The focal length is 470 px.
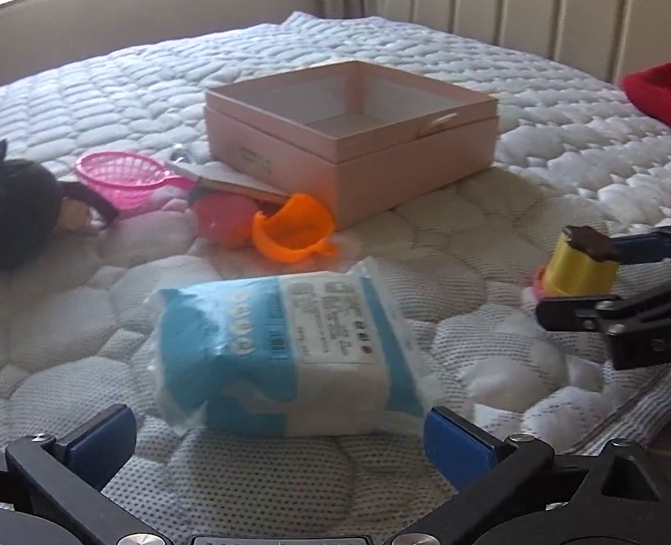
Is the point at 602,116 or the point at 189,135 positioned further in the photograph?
the point at 602,116

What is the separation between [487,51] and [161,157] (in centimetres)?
91.3

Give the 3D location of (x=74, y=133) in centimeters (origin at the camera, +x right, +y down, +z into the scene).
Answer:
(-33.9, -19.0, 52.9)

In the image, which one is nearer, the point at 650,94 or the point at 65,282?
the point at 65,282

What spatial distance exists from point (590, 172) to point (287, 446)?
419 millimetres

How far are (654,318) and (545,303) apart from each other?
66 millimetres

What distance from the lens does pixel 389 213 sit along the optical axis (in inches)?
13.58

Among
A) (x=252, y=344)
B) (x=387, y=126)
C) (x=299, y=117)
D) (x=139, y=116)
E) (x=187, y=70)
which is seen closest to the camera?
(x=252, y=344)

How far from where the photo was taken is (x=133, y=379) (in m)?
0.211

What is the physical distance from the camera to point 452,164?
0.373 metres

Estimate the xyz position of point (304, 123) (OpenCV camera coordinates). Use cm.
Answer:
(-3.1, -16.5, 49.5)

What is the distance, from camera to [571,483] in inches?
3.12

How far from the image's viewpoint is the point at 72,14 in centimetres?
156.3

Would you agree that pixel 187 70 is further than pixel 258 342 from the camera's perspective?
Yes

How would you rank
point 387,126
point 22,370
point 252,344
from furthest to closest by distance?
point 387,126, point 22,370, point 252,344

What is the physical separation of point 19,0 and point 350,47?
5.196ft

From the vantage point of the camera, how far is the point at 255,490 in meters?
0.166

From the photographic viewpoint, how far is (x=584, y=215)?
33.0cm

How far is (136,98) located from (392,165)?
0.519 m

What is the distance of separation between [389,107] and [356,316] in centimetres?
36.6

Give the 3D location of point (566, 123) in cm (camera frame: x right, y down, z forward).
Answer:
(32.7, -21.0, 57.5)

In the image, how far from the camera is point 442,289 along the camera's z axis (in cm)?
26.9

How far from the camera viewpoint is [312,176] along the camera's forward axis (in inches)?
12.42
